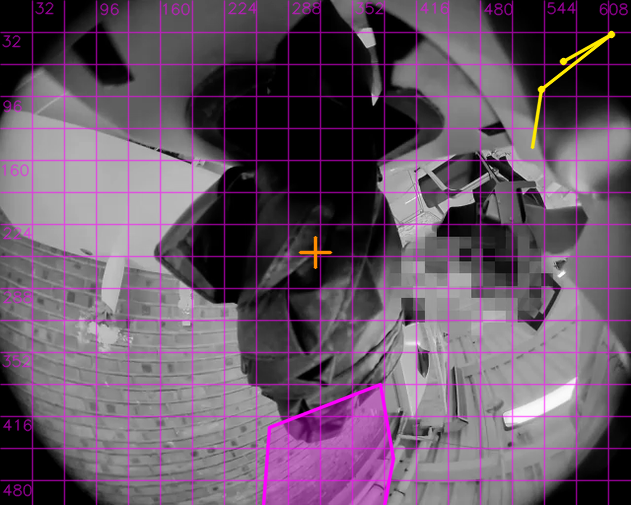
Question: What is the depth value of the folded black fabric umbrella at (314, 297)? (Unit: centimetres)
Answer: Around 6.3 cm

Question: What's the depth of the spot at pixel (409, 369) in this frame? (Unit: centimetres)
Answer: Around 45.7 cm

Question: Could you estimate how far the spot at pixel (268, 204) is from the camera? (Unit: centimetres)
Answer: Around 7.5 cm

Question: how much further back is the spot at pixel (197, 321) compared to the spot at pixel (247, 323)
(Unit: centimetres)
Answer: Around 45.9 cm

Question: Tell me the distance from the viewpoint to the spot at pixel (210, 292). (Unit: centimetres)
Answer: Around 7.3 cm

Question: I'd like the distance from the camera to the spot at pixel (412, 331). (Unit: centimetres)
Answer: Around 64.8 cm

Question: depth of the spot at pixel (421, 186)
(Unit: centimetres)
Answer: Around 79.8 cm

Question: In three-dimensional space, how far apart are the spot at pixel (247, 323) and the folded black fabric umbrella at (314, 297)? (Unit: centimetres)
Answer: Around 4.2 cm

